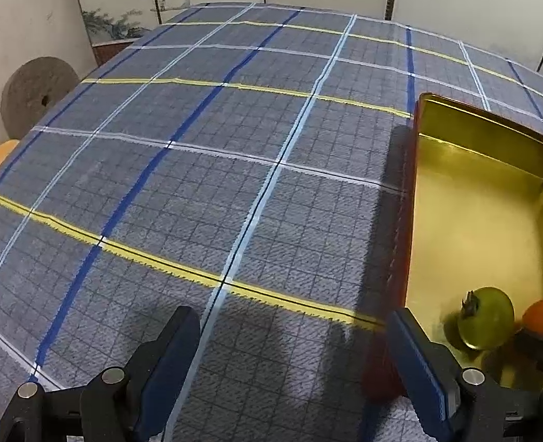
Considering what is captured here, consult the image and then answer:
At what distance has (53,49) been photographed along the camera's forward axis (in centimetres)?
113.2

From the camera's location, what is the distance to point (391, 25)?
47.3 centimetres

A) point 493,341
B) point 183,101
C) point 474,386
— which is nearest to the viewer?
point 474,386

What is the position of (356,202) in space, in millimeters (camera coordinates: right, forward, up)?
(61, 226, 14)

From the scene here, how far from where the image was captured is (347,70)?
34.9cm

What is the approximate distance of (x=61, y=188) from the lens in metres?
0.250

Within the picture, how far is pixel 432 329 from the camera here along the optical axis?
165 millimetres

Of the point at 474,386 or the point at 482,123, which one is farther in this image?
the point at 482,123

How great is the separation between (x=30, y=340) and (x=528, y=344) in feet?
1.055

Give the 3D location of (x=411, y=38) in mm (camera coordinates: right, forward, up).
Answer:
(230, 437, 311)

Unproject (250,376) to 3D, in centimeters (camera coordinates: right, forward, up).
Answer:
(-1.2, 15.8, -8.4)

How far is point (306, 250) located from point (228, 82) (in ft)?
0.757

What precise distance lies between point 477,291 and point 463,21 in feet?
2.884

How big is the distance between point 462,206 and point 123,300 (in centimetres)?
25.6

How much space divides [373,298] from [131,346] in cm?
14.9

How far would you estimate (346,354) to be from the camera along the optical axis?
16.2cm

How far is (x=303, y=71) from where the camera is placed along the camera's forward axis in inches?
13.66

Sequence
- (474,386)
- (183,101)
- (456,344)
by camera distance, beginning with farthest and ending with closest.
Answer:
(183,101) > (456,344) > (474,386)

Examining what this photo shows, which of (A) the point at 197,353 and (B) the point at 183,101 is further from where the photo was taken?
(B) the point at 183,101

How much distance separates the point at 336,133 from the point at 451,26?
0.758 meters

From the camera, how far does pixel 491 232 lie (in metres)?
0.203

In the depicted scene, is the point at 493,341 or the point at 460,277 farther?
the point at 460,277

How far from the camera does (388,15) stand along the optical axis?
72.5 cm
